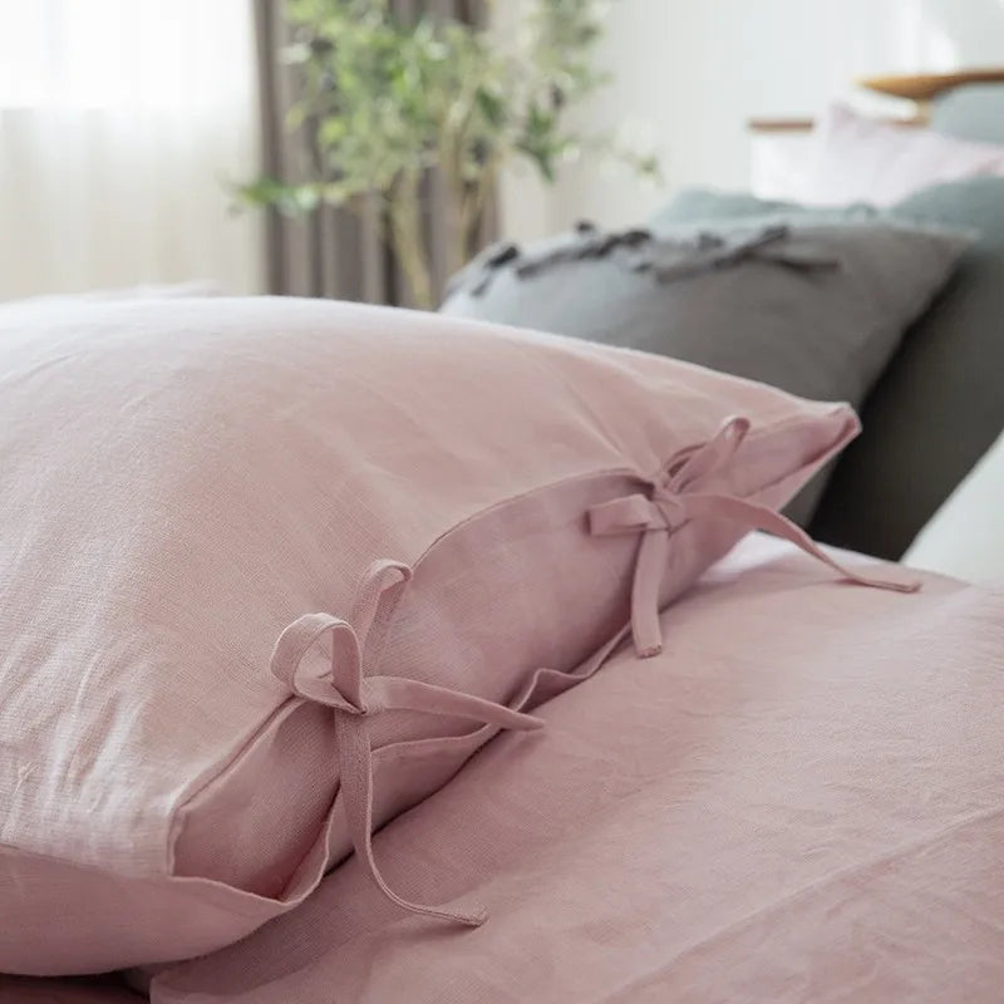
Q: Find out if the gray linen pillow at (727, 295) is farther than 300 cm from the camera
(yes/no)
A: no
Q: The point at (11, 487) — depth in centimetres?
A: 158 cm
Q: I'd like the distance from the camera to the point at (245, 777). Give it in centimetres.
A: 145 cm
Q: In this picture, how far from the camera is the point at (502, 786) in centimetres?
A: 161 cm
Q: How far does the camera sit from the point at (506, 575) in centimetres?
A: 166 cm
